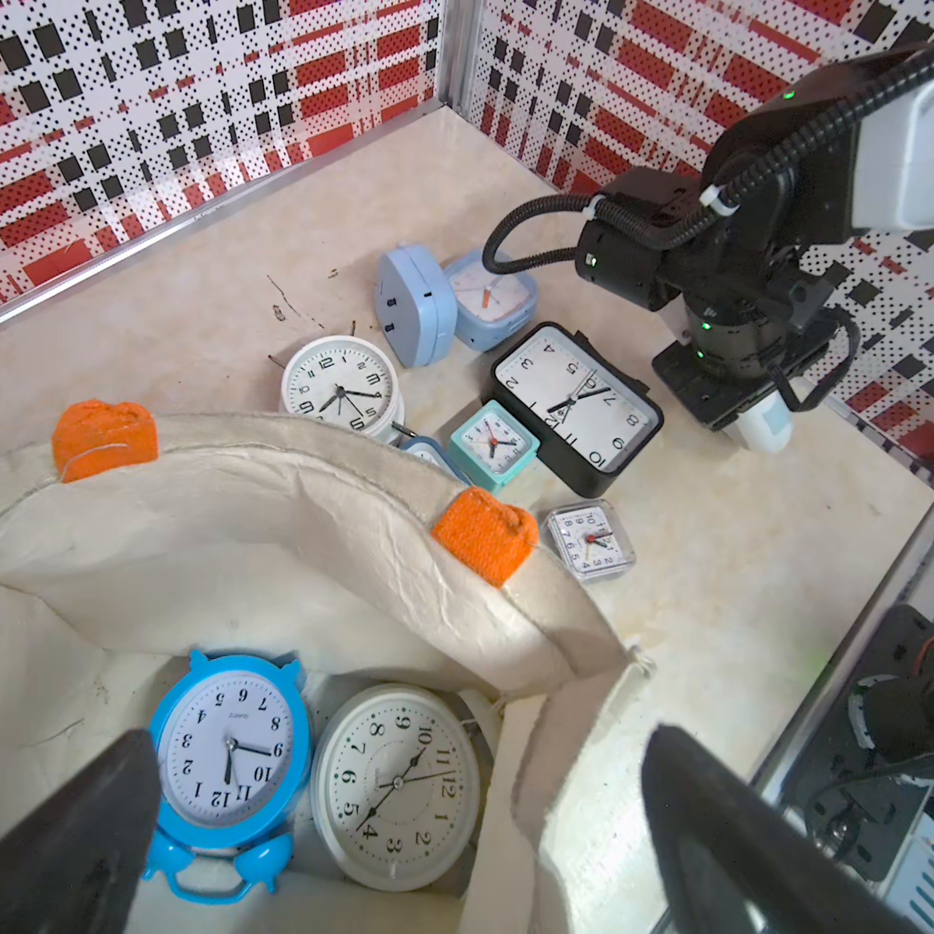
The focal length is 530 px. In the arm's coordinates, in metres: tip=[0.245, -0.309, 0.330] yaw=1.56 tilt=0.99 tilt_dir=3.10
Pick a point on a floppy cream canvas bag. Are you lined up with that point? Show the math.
Floppy cream canvas bag: at (212, 526)
Going straight down, the gripper lands at: (384, 774)
Offset right in the image ≈ -0.091 m
Offset up in the image ≈ 0.104 m
Image right, in the arm's axes = (cos(yaw), sin(yaw)) = (cos(1.56), sin(1.56)) = (0.011, 1.000)
Image up, in the arm's axes = (-sin(yaw), cos(yaw)) = (-1.000, 0.011)
Move = offset right * image right + offset up * image up = -0.091 * (0.011, 1.000) + 0.104 * (-1.000, 0.011) = (-0.105, -0.090) m
Target = tip + move = (0.245, -0.309) + (-0.105, -0.090) = (0.140, -0.399) m
Distance to move = sqrt((-0.105)^2 + (-0.090)^2) = 0.138 m
Lined up (within 0.02 m)? 0.138 >= 0.02, so no
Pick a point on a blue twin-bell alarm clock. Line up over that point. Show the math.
Blue twin-bell alarm clock: at (226, 753)
Going straight down, the gripper lands at: (384, 774)
Offset right in the image ≈ -0.103 m
Offset up in the image ≈ 0.012 m
Image right, in the arm's axes = (cos(yaw), sin(yaw)) = (cos(1.56), sin(1.56)) = (0.011, 1.000)
Image up, in the arm's axes = (-sin(yaw), cos(yaw)) = (-1.000, 0.011)
Move = offset right * image right + offset up * image up = -0.103 * (0.011, 1.000) + 0.012 * (-1.000, 0.011) = (-0.013, -0.103) m
Target = tip + move = (0.245, -0.309) + (-0.013, -0.103) = (0.232, -0.412) m
Distance to move = sqrt((-0.013)^2 + (-0.103)^2) = 0.104 m
Lined up before the move (within 0.02 m)? 0.104 >= 0.02, so no
